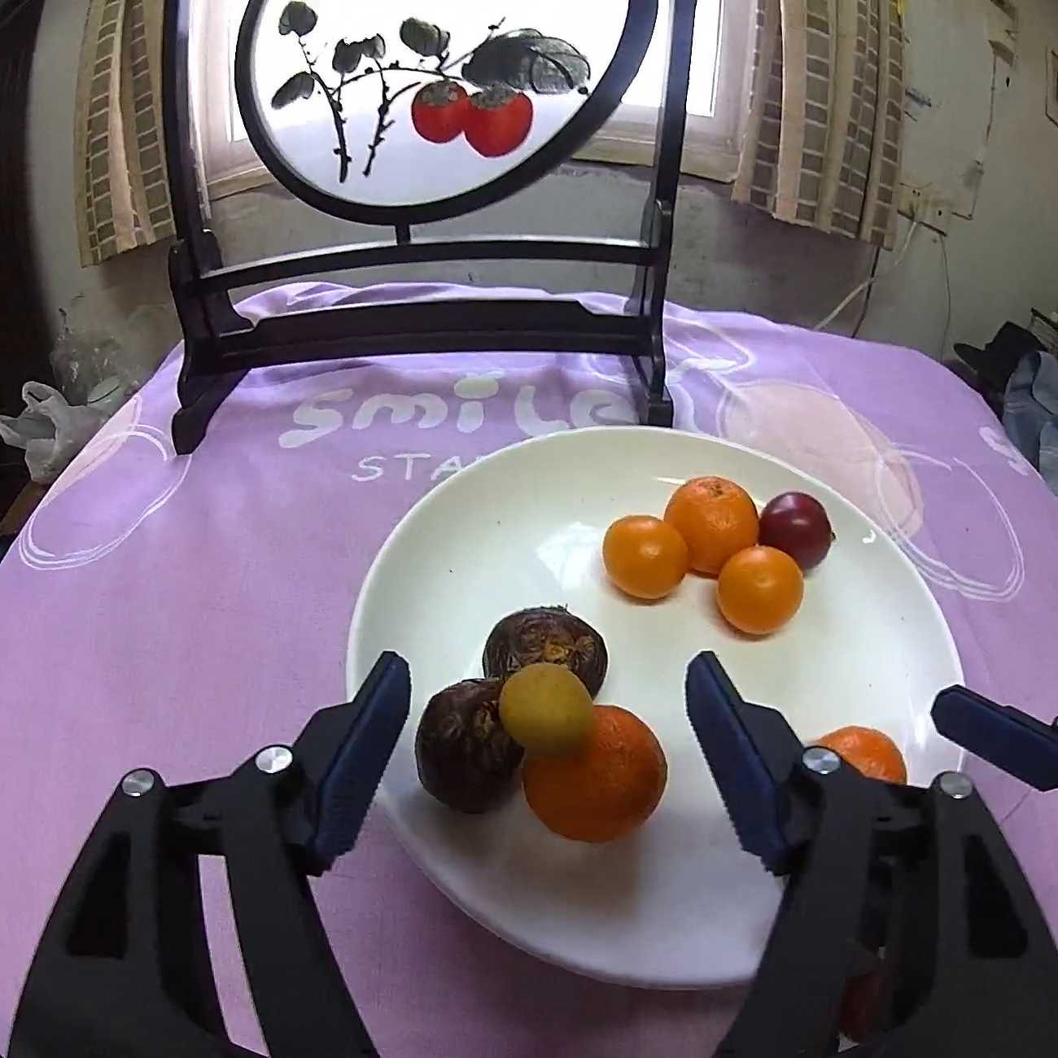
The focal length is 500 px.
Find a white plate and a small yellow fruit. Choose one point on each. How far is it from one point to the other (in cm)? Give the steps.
White plate: pixel (489, 521), depth ≈ 23.3 cm
Small yellow fruit: pixel (546, 708), depth ≈ 12.8 cm
Gap in the image plane ≈ 5.9 cm
Depth gap = 23.3 - 12.8 = 10.5 cm
Distance = √(gap in the image plane² + depth gap²) = √(5.9² + 10.5²) = 12.0 cm
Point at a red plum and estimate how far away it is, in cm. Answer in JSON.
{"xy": [798, 529], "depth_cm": 21.2}
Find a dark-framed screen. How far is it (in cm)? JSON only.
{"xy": [424, 244], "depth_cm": 28.2}
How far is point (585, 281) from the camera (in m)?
0.89
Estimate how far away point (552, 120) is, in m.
0.20
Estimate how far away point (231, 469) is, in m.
0.27
